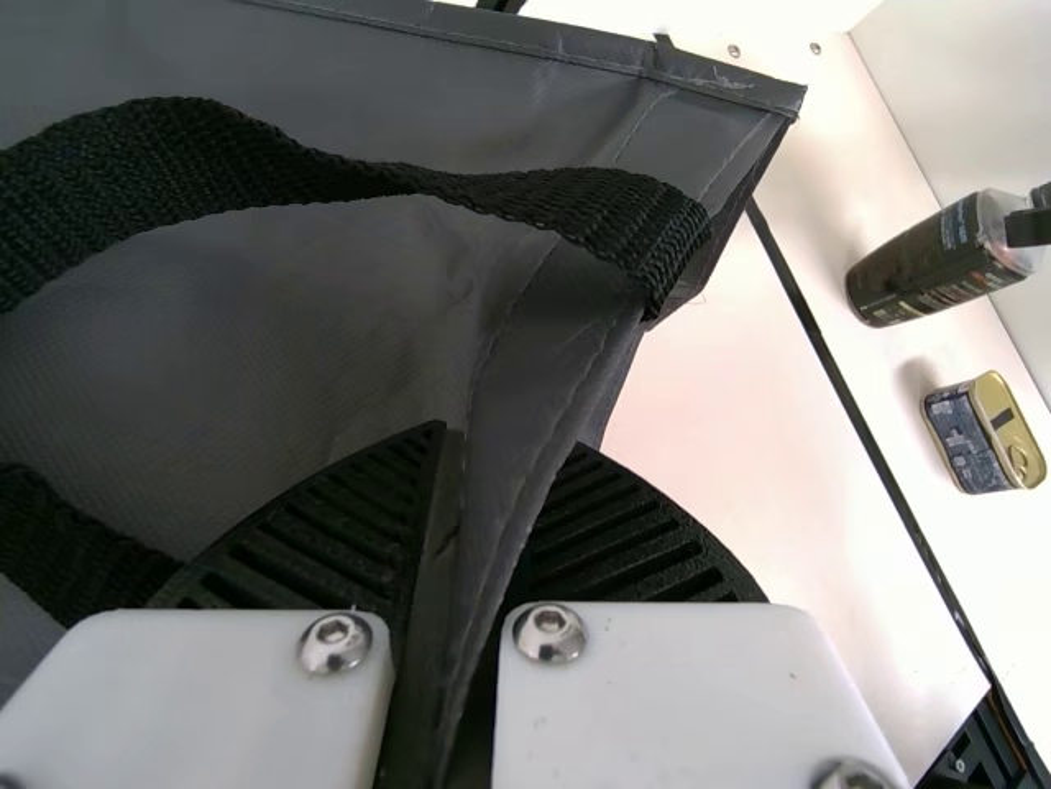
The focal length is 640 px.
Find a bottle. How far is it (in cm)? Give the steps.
Pixel: (987, 242)
Opposite edges: (938, 213), (971, 298)
Size in pixels = √((971 − 938)² + (298 − 213)²) = 91 px
True size ≈ 7.0 cm
Depth = focal length × true size / size in pixels = 640 × 7.0 / 91 = 49.2 cm
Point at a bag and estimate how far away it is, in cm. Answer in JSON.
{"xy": [224, 352], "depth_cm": 19.6}
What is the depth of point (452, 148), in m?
0.251
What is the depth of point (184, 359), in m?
0.192
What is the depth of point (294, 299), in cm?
20.8
